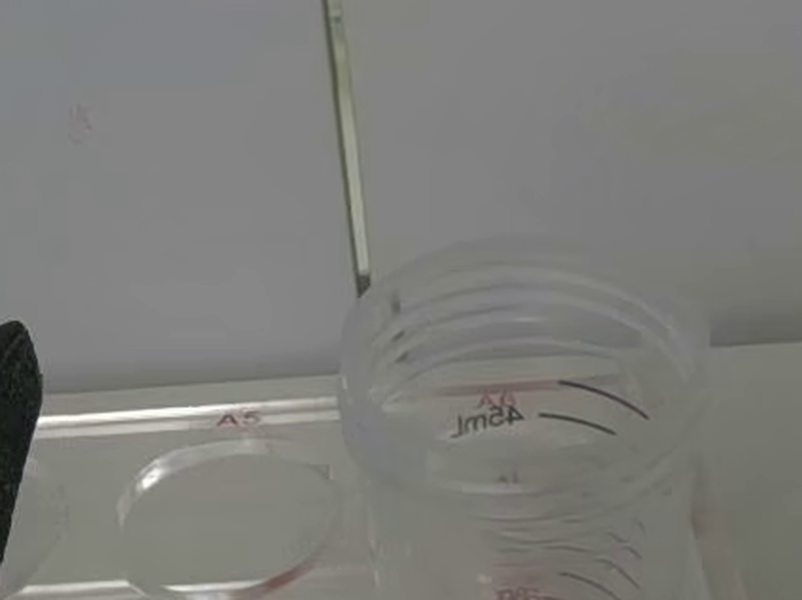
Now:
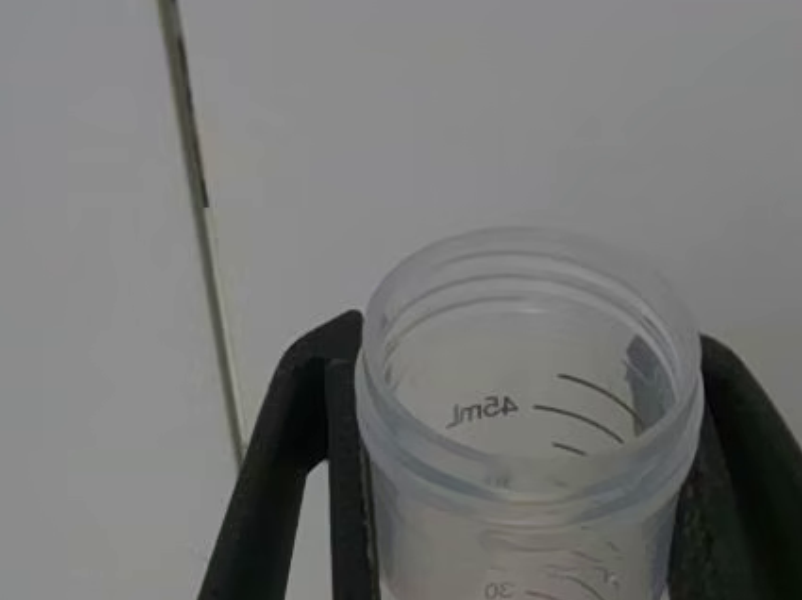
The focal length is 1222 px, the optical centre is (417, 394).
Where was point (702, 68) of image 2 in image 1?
out of view
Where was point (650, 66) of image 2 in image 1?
out of view
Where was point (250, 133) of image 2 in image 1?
out of view
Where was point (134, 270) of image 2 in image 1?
out of view
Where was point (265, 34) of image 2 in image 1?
out of view
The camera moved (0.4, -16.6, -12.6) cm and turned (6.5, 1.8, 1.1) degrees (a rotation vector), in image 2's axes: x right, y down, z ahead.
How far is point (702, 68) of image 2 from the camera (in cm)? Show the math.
In image 1: out of view, so can't triangulate
Depth ≈ 27.8 cm
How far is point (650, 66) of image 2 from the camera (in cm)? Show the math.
In image 1: out of view, so can't triangulate
Depth ≈ 27.7 cm
